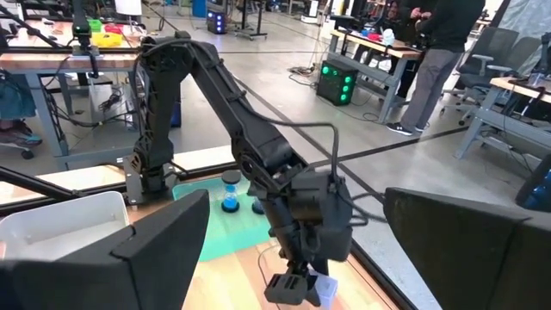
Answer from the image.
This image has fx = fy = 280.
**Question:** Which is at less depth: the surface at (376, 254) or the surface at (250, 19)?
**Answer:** surface at (376, 254)

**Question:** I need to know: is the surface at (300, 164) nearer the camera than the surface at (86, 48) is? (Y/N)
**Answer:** Y

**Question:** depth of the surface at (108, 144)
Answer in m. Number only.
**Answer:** 2.07

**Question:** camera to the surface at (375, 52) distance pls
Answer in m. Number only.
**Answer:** 3.44

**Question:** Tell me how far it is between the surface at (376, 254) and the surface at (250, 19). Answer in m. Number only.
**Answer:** 5.90

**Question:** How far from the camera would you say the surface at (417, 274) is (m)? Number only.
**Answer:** 1.62

